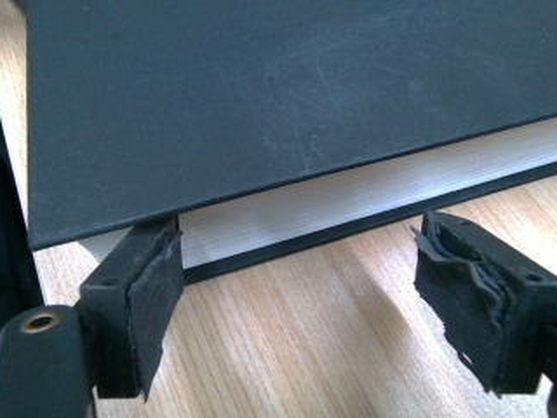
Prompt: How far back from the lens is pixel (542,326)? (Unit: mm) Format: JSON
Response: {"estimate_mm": 65}

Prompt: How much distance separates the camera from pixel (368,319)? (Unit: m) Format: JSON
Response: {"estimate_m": 0.112}

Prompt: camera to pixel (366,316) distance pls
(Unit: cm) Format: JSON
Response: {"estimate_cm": 11.2}

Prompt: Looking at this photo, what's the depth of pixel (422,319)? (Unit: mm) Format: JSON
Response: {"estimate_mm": 113}

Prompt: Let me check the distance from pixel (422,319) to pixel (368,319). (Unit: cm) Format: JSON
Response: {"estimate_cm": 1.6}

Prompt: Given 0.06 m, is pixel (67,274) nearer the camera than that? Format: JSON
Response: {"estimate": false}

